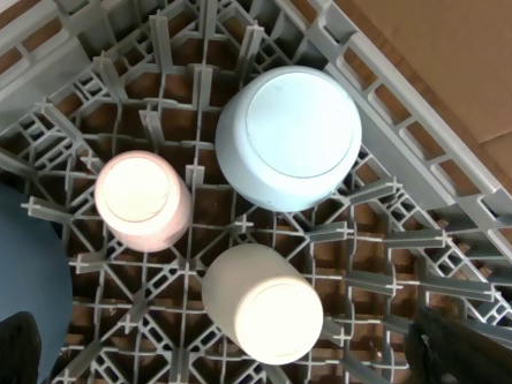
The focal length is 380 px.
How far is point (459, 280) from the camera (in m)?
0.33
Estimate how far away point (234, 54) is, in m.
0.37
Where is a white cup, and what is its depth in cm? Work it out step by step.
Position in the image: (260, 299)
Endpoints: (230, 337), (296, 271)
Span in pixels = sqrt((296 - 230)**2 + (337 - 271)**2) = 93 px
Actual span ~ 5.8 cm
Distance = focal length * actual span / span in pixels = 380 * 5.8 / 93 = 23.7 cm
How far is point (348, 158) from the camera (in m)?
0.28
